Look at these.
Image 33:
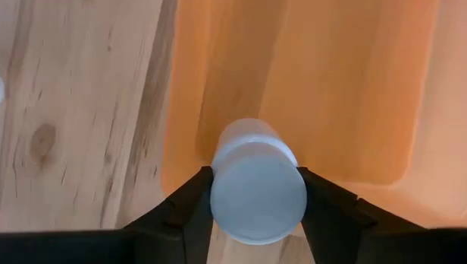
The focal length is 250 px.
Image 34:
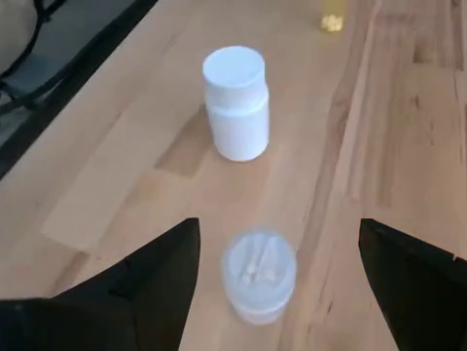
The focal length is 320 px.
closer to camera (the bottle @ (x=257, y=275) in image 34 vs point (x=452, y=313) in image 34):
point (x=452, y=313) in image 34
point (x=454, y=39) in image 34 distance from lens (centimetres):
28
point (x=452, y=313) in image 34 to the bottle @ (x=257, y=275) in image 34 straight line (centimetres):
7
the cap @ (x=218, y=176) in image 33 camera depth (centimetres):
9
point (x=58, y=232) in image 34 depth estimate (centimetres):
21
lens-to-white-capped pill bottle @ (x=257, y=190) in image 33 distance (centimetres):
9
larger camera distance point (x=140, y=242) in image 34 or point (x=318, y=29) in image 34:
point (x=318, y=29) in image 34
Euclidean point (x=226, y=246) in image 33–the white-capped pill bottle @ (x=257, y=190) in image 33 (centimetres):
13
